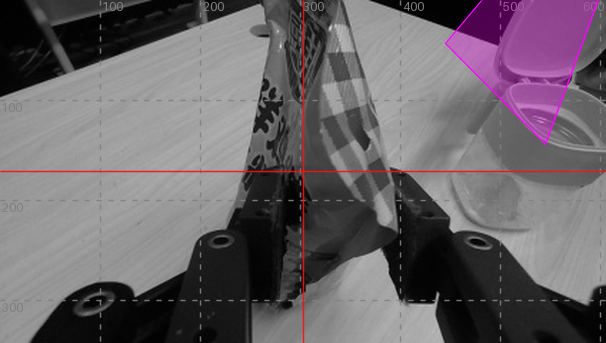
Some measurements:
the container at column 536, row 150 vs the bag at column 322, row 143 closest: bag
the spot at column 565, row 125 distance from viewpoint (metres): 0.25
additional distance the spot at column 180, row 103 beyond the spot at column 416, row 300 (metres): 0.28
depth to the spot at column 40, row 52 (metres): 1.59
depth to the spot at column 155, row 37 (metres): 1.83
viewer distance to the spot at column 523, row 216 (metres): 0.26
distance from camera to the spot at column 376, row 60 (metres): 0.46
